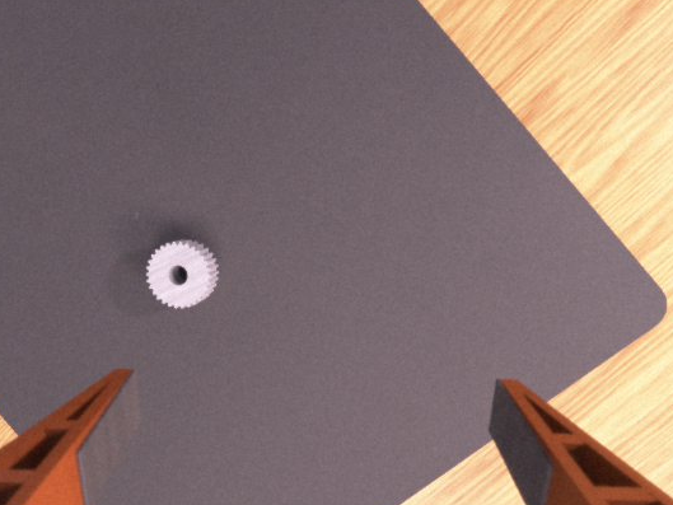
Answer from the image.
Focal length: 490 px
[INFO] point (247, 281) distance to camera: 241 mm
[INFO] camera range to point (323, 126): 229 mm
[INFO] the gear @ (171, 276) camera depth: 233 mm
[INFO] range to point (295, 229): 236 mm
